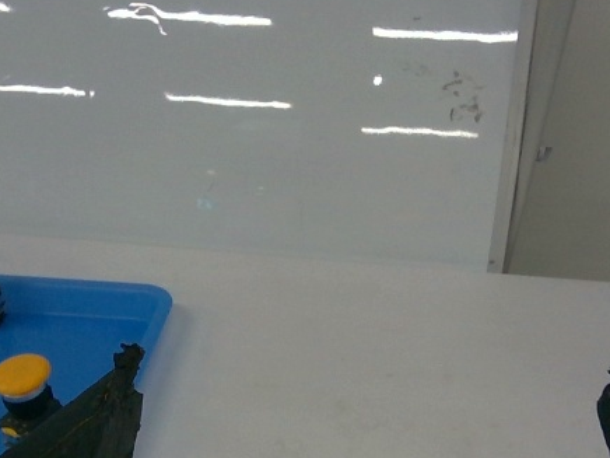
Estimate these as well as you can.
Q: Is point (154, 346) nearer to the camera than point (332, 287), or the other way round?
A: point (154, 346)
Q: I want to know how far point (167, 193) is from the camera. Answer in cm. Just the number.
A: 70.0
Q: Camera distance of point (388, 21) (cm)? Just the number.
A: 64.4
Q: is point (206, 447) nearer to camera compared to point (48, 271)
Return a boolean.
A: true
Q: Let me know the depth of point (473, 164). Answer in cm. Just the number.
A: 66.6
